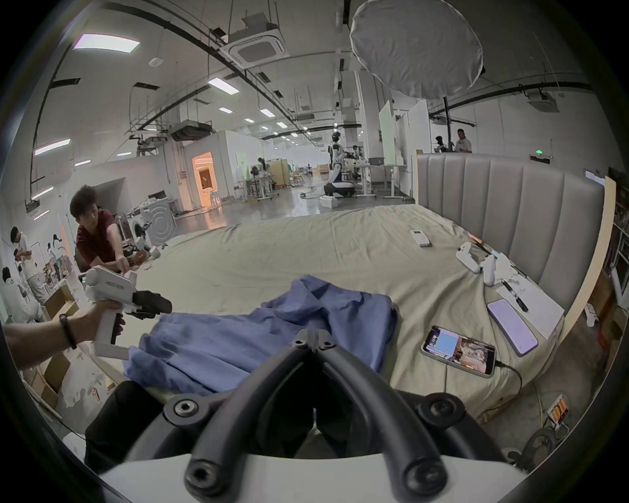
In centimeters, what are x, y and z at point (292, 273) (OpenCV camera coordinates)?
(-7.0, 6.7, 56.9)

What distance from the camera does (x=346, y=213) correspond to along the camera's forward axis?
1106 millimetres

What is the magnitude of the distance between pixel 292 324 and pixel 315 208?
338.2 cm

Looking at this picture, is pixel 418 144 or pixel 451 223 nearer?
pixel 451 223

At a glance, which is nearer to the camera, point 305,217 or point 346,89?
point 305,217

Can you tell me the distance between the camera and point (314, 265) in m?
0.600

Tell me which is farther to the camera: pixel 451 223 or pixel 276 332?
pixel 451 223

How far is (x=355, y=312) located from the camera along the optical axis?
367 mm

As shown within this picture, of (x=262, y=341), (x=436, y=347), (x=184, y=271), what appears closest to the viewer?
(x=436, y=347)

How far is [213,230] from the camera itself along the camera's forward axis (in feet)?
3.890

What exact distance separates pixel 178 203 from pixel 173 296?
7.855m

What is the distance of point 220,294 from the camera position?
0.501 metres

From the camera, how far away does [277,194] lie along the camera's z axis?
6176 mm

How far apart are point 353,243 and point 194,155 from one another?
27.394ft

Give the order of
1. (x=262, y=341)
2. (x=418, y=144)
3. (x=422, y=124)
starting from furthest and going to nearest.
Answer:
(x=418, y=144) → (x=422, y=124) → (x=262, y=341)

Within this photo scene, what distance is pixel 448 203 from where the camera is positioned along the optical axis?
75.7 centimetres

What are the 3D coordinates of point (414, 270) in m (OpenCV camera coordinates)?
(0.293, 0.053, 0.493)

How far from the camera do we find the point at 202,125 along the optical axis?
17.185 feet

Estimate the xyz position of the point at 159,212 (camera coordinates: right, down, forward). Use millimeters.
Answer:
(-2353, -596, 2132)

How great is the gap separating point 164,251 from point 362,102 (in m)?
6.386

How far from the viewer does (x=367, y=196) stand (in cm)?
397.9

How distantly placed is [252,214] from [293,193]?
2171 millimetres

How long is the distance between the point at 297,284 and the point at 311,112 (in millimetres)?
8386
